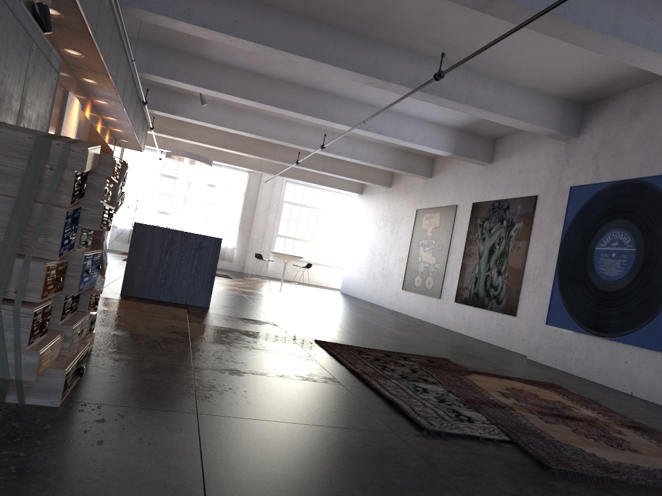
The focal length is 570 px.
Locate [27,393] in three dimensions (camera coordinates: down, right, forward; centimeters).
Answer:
(60, -149, 260)

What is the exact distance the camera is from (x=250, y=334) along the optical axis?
6.00 metres

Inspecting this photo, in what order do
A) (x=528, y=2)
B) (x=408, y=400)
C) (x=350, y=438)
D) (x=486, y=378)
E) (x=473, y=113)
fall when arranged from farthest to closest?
(x=473, y=113)
(x=486, y=378)
(x=528, y=2)
(x=408, y=400)
(x=350, y=438)

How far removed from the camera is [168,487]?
201 cm

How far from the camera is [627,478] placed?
3.12 meters

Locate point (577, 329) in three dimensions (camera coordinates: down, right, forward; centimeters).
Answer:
(96, 308, 792)

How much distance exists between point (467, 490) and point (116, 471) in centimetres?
146

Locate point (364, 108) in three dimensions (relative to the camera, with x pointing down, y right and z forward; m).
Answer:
(-2.85, 0.16, 10.70)

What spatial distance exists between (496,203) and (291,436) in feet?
29.4

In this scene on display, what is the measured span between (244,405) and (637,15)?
509 cm

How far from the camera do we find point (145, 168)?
2025 centimetres

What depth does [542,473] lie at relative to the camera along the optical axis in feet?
9.87

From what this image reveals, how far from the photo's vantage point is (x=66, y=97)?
723 centimetres

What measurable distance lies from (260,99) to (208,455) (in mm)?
8653

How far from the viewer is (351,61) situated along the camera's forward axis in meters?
7.63

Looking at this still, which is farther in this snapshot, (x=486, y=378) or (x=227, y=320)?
(x=227, y=320)

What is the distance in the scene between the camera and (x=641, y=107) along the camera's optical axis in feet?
24.8

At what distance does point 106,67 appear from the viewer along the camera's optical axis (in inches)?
269

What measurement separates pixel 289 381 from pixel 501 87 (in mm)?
5974

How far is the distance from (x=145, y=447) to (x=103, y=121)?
31.2 feet

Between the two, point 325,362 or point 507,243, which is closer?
point 325,362

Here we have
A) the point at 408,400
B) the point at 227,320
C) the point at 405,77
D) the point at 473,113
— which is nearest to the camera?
the point at 408,400

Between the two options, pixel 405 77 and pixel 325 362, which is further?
pixel 405 77
